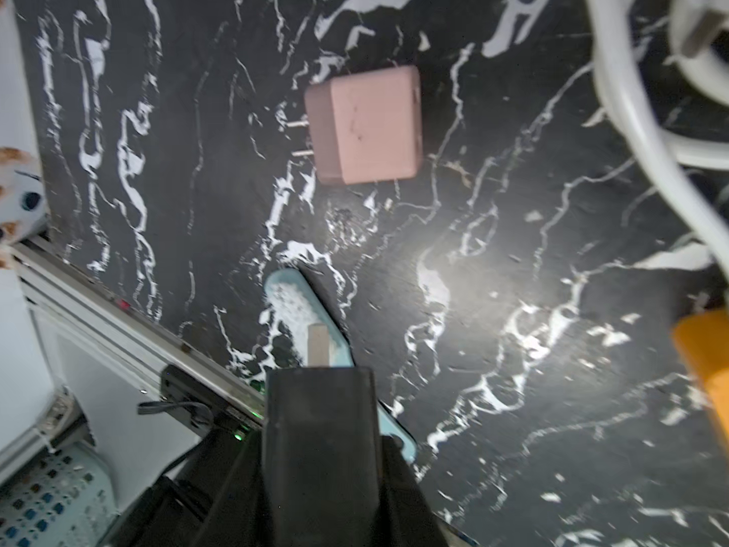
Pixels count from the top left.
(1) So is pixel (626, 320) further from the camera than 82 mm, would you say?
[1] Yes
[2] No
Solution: [1] Yes
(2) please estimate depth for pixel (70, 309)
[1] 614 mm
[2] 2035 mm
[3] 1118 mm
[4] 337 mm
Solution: [4] 337 mm
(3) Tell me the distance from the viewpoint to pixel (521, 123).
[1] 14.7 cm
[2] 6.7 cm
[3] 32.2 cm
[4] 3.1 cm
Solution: [1] 14.7 cm
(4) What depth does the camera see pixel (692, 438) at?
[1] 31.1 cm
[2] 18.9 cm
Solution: [2] 18.9 cm
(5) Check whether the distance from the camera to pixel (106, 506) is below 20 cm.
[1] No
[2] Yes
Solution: [1] No
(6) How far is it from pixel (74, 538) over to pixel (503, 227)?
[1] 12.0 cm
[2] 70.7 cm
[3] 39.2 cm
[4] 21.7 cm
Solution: [2] 70.7 cm
